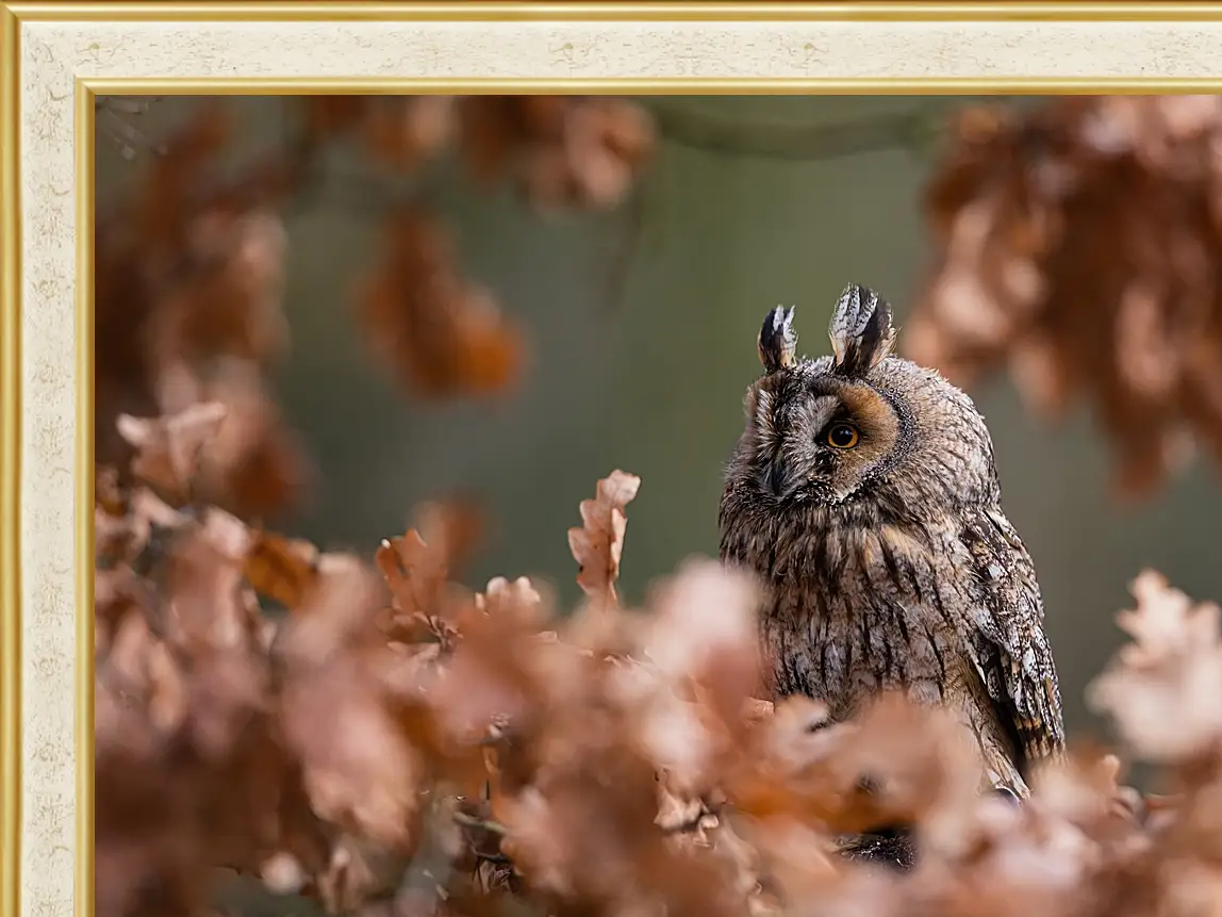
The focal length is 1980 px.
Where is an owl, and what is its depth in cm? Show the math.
Location: (888, 542)
Opposite edges: (772, 311), (1017, 799)
Span in pixels = sqrt((1017 - 772)**2 + (799 - 311)**2) = 546 px
Physical span ~ 20.0 cm
Distance from the camera = focal length * physical span / span in pixels = 1980 * 20.0 / 546 = 72.5 cm
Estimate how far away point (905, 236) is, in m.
0.76
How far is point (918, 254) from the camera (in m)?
0.75
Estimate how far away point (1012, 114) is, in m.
0.70
